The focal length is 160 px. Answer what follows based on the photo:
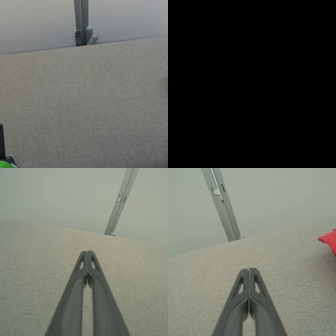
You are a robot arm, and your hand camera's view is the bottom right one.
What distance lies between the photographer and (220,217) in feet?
2.582

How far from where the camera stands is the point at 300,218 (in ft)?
2.643

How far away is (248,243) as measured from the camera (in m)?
0.469

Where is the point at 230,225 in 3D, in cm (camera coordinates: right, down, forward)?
(-10.8, -13.4, 81.5)

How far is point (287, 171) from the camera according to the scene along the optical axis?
2.306ft

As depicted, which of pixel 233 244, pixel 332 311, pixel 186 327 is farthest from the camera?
pixel 233 244

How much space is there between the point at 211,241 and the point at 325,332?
0.729 metres

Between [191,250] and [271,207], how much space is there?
1.583 ft

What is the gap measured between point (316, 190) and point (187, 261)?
24.93 inches

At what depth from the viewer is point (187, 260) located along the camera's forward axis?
0.471 m

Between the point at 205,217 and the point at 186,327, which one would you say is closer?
the point at 186,327

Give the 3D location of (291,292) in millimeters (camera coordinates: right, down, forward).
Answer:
(67, 69, 268)

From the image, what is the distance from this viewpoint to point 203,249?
1.686 ft

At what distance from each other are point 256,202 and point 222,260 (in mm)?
444

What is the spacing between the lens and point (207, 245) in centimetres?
85.6

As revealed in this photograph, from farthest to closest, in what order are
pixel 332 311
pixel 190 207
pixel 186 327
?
pixel 190 207, pixel 186 327, pixel 332 311

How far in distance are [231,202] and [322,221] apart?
17.22 inches

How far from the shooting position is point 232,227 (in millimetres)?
824

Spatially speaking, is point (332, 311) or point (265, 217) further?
point (265, 217)

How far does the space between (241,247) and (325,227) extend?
23.4cm

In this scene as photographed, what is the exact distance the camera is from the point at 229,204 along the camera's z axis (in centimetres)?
76.6

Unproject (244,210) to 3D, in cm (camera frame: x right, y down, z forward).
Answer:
(-3.6, -20.2, 78.1)

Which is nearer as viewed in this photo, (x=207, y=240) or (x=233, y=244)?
(x=233, y=244)
